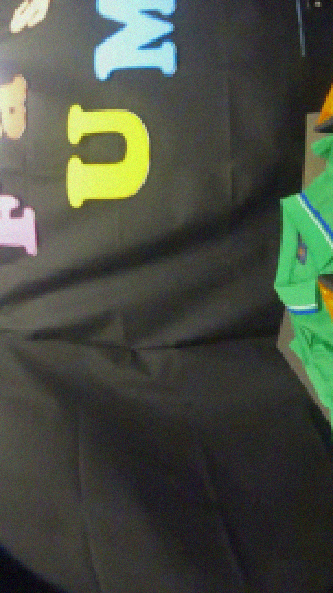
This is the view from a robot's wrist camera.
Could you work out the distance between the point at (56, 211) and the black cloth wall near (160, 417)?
around 71.3 cm

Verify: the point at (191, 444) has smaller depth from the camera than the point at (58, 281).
yes

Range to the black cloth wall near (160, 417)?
around 76.3 cm

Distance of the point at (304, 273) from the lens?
around 35.8 cm

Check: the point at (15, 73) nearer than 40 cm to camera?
no

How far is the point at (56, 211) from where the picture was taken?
around 86.9 cm

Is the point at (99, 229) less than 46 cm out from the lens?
no

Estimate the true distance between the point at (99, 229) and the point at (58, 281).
around 25.0 cm

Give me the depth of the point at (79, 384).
around 83.7 cm

